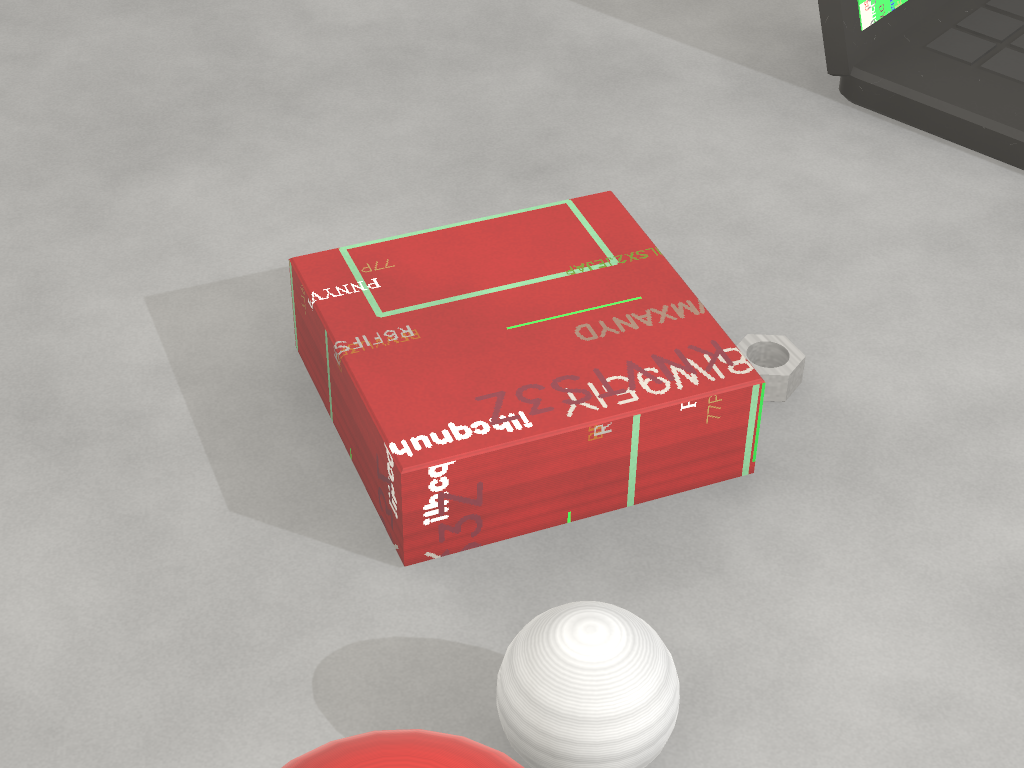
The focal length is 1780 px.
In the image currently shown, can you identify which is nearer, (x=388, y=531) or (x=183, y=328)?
(x=388, y=531)

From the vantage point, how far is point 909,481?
416 millimetres

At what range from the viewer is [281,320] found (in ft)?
1.51

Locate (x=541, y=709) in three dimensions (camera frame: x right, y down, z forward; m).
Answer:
(0.005, 0.060, 0.326)

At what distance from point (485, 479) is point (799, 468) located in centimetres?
8.1

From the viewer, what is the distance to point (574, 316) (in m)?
0.42

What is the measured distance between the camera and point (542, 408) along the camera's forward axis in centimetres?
39.0

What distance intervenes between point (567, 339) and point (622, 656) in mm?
102

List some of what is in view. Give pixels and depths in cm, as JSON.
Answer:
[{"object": "ball", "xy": [587, 689], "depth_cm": 32.4}]

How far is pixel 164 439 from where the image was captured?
424mm

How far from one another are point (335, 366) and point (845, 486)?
12.1cm

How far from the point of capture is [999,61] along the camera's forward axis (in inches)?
21.51

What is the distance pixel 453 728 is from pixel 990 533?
0.436 feet

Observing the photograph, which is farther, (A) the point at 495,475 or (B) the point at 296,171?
(B) the point at 296,171

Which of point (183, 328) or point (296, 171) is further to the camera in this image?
point (296, 171)

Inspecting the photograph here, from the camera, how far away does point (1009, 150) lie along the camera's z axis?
1.705ft

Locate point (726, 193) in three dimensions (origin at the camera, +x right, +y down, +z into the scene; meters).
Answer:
(0.061, -0.055, 0.511)

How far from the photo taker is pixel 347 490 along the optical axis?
41.1 centimetres
